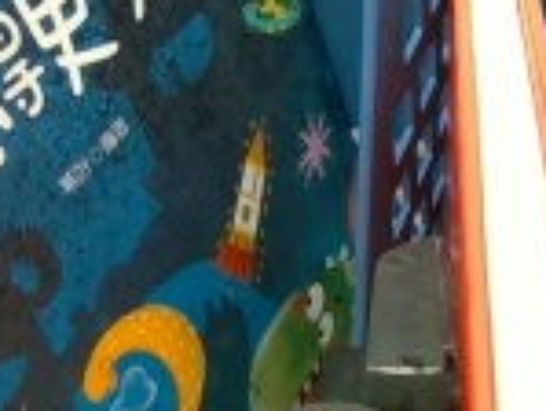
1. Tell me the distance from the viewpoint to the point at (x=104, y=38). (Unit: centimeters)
The point at (x=104, y=38) lies at roughly 17.7 centimeters from the camera.
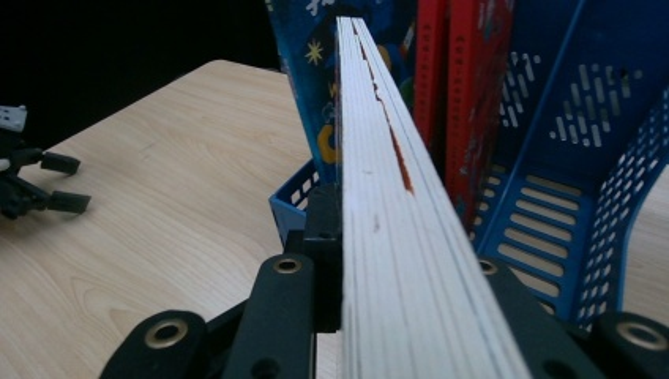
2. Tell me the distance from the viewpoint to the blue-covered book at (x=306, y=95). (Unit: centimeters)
The blue-covered book at (x=306, y=95) lies at roughly 24.9 centimeters from the camera.
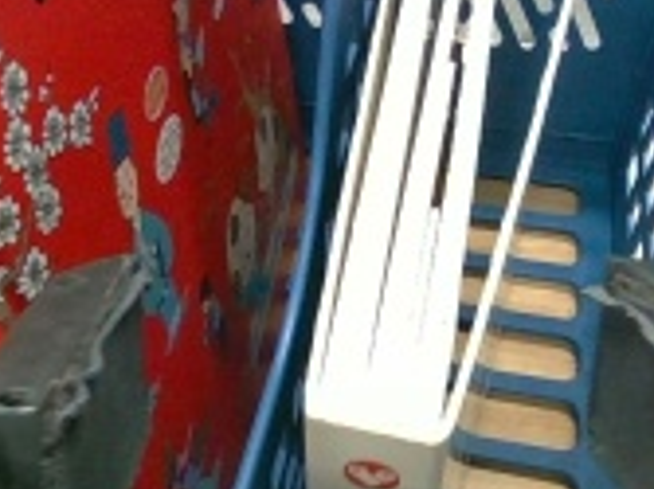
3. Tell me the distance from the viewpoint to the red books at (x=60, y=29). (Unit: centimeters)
The red books at (x=60, y=29) lies at roughly 12.1 centimeters from the camera.
